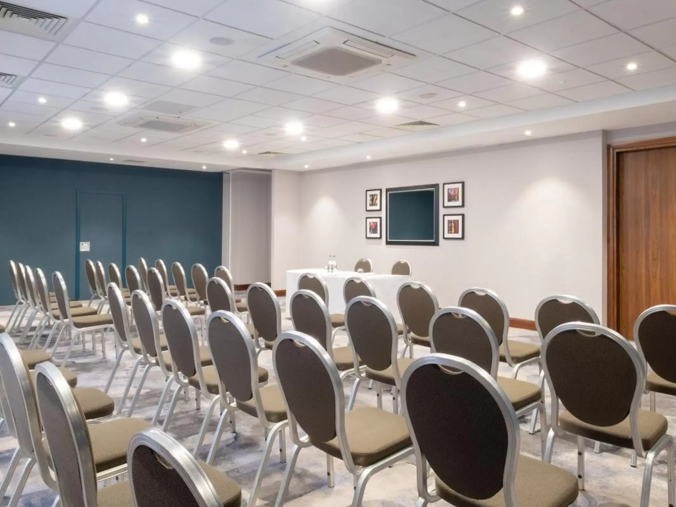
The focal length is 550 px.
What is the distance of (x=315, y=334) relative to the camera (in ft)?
12.2

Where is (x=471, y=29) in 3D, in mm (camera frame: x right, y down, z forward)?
(977, -1640, 3926)

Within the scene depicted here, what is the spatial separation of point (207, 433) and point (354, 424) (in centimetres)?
157

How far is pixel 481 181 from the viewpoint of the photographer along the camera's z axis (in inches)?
333

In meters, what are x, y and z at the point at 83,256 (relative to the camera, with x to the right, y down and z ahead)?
(-5.05, 0.05, 10.91)

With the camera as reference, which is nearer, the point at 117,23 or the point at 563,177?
the point at 117,23

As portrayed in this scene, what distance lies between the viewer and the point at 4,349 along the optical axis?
1.84 m

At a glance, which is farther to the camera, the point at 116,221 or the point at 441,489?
the point at 116,221

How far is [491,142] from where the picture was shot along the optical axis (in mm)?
7954

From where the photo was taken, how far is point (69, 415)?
4.72 feet

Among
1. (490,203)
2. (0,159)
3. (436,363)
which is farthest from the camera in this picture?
(0,159)

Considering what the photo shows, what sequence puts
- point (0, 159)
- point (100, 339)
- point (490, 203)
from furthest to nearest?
1. point (0, 159)
2. point (490, 203)
3. point (100, 339)

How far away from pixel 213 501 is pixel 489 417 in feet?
2.97

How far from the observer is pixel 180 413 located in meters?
4.00

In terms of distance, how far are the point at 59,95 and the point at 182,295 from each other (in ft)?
10.1

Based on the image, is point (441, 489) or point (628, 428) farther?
point (628, 428)

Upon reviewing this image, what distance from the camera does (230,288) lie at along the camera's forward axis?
240 inches

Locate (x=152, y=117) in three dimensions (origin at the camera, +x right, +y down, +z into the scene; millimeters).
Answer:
(-2399, -1756, 7032)

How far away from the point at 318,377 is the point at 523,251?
6513mm

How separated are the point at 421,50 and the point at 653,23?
167 cm

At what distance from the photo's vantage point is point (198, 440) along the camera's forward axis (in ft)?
9.80

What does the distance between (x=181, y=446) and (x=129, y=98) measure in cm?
578

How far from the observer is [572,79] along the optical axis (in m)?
5.19
